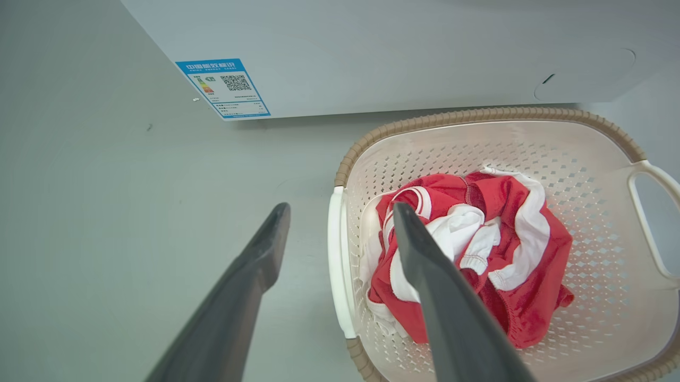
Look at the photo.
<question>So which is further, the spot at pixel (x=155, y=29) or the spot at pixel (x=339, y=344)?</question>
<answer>The spot at pixel (x=339, y=344)</answer>
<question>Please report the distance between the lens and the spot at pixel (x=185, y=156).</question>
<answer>40.7 cm</answer>
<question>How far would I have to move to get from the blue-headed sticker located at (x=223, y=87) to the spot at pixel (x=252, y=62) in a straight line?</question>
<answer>6.1 cm</answer>
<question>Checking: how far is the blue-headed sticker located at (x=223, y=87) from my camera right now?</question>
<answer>31.0 cm</answer>
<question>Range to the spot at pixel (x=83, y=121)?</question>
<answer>39.8 cm</answer>
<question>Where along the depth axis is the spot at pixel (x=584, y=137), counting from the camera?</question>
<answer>24.1 cm</answer>
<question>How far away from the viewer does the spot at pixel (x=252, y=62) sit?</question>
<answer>27.3 cm</answer>
